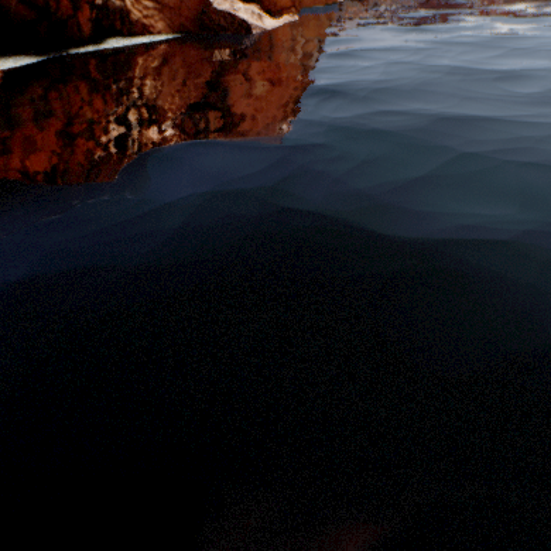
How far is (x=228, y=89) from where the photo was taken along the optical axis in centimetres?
2452

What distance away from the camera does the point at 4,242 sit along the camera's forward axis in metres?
11.8

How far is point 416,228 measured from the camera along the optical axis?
1282 centimetres

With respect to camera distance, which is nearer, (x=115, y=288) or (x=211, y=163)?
(x=115, y=288)

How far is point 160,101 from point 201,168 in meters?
9.37

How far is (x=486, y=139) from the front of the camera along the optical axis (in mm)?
18187

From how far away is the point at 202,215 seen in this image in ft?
43.3

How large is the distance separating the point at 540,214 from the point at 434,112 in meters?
9.11

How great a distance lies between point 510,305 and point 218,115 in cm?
1543

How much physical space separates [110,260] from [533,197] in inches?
484

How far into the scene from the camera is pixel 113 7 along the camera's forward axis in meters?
36.5

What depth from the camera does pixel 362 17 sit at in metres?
45.0

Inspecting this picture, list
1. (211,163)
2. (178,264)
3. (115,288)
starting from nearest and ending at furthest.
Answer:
(115,288), (178,264), (211,163)

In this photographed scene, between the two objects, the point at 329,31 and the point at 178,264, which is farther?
the point at 329,31

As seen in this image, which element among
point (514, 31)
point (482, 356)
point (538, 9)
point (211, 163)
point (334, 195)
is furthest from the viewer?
point (538, 9)

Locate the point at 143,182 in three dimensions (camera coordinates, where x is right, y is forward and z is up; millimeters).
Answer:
(-4575, 14993, 3209)

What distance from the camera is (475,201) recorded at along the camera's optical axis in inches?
557

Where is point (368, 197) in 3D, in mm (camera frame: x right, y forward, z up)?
(2745, 14263, 2432)

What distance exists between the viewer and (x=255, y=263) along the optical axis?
1132 centimetres

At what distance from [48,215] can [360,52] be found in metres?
26.2

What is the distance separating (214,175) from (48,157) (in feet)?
23.2

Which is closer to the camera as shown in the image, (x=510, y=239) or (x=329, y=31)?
(x=510, y=239)

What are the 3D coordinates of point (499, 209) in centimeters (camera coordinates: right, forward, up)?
(623, 1373, 190)
